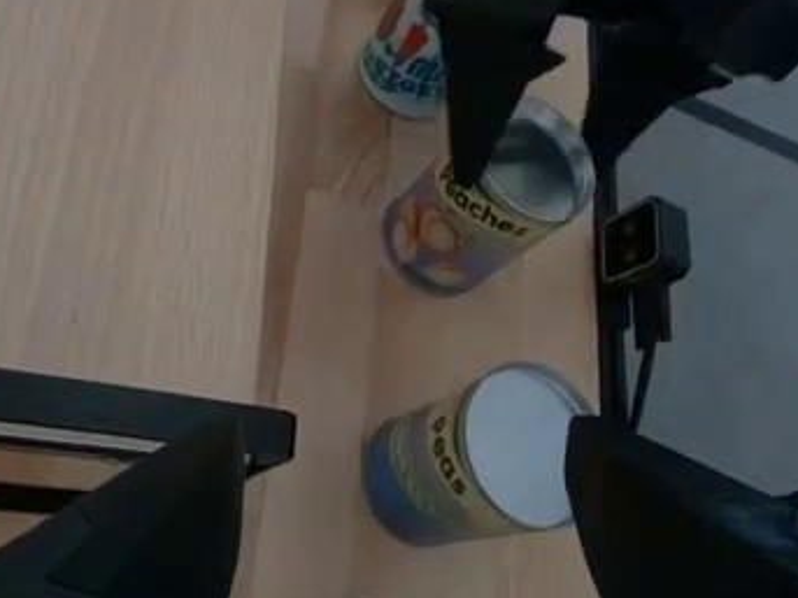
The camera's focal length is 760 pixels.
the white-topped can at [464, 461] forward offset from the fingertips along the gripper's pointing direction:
163 millimetres
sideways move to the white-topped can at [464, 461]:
Right 35 millimetres
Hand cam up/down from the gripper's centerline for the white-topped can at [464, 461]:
Down
